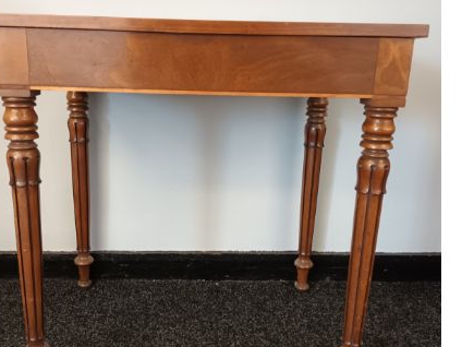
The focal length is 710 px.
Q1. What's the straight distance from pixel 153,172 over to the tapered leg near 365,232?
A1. My estimate is 712 millimeters.

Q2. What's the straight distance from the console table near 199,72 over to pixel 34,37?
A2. My estimate is 313 millimeters.

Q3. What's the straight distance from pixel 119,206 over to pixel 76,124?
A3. My estimate is 280 millimeters.

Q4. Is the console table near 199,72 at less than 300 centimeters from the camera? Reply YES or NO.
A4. YES

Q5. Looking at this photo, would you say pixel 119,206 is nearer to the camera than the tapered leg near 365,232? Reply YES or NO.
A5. NO

